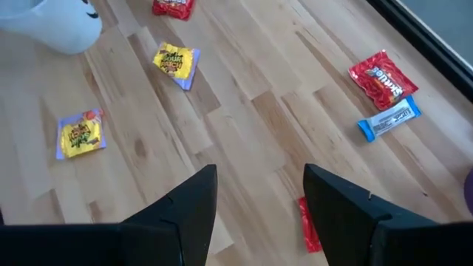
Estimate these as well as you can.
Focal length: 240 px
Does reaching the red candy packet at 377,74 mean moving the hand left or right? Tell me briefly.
Right, as far as I can tell.
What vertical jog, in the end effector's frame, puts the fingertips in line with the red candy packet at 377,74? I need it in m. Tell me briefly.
That's 0.010 m up, gripper frame.
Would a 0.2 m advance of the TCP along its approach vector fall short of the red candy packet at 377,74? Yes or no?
yes
